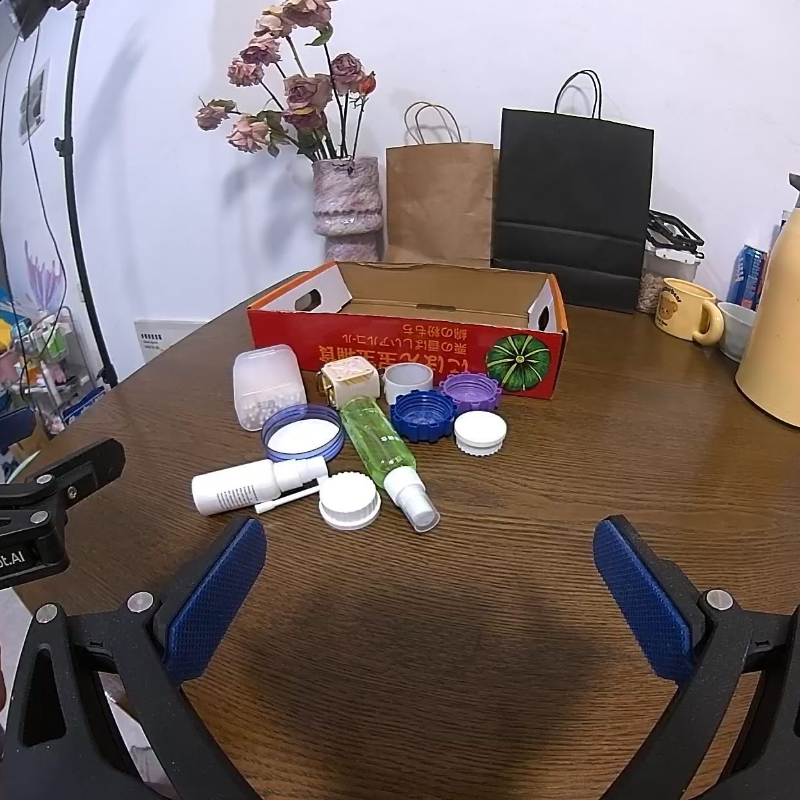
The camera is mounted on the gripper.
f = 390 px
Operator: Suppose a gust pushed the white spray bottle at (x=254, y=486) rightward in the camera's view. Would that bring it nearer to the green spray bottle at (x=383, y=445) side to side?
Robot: yes
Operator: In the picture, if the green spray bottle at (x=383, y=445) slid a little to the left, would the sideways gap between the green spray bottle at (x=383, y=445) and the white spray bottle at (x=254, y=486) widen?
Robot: no
